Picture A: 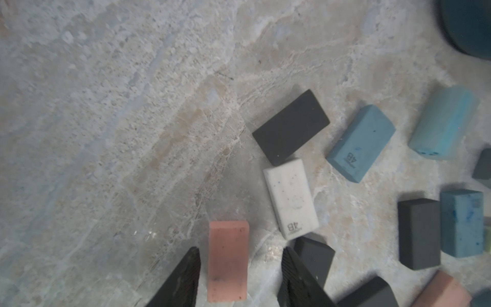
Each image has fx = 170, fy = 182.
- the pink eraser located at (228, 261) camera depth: 10.3 cm
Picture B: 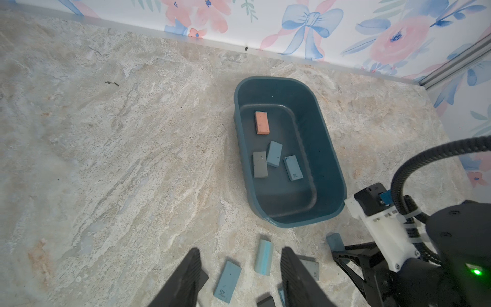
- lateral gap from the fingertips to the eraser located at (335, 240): right 17.1 cm
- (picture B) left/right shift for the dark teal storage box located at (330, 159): right 15.4 cm
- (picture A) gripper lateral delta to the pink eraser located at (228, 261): left 0.8 cm
